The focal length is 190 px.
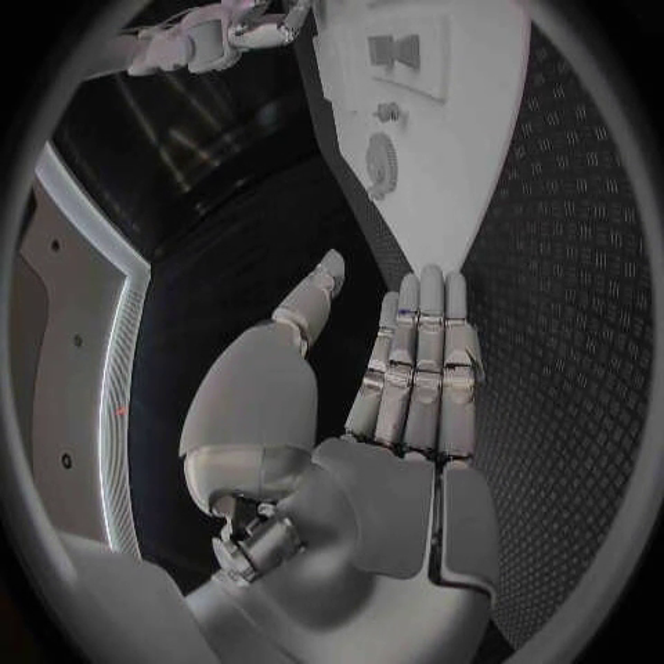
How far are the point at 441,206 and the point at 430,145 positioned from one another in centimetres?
4.5

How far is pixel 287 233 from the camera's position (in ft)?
3.964

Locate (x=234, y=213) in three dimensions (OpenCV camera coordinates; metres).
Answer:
(-0.834, -0.803, 1.318)

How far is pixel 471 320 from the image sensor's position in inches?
5.50

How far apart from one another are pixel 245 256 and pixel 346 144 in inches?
42.43

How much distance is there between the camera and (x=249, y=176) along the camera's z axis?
1.286m

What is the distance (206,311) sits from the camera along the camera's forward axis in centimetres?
105.3

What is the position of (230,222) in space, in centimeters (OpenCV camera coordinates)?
(-84.8, -72.9, 129.1)

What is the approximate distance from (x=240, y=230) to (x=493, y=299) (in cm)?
154.6

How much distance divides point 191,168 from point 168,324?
97.8cm

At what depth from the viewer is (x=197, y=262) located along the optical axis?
3.915 feet

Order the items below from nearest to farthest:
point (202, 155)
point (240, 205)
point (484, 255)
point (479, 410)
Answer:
point (484, 255), point (479, 410), point (202, 155), point (240, 205)

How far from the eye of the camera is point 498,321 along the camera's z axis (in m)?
0.105

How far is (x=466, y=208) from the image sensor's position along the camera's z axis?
0.109 meters

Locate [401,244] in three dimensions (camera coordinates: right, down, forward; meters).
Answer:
(0.100, -0.103, 0.249)

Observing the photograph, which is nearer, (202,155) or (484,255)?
(484,255)

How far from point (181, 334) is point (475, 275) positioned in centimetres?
145.2

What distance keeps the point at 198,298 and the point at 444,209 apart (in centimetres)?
141.9

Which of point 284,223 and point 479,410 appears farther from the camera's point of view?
point 284,223

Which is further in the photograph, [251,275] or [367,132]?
[251,275]

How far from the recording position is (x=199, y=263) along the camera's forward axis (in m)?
1.185

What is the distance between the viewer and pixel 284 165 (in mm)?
1354

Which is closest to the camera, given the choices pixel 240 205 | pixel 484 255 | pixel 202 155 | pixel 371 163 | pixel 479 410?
pixel 484 255
